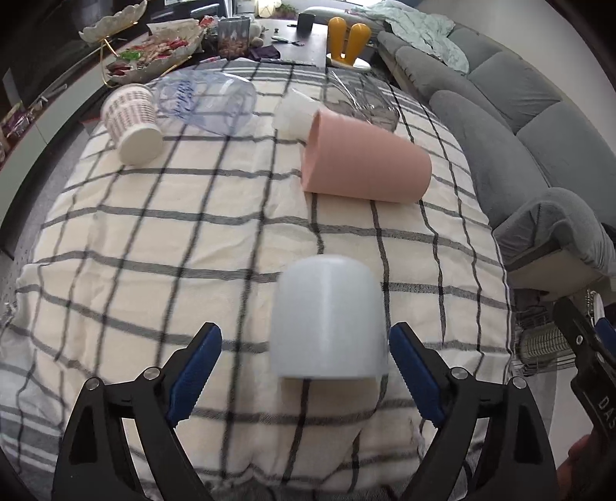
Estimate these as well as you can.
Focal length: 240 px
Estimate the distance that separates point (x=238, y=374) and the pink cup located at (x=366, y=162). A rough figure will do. The actual distance between point (x=238, y=374) and the pink cup located at (x=366, y=162) is close to 178 millimetres.
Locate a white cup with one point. (x=329, y=320)
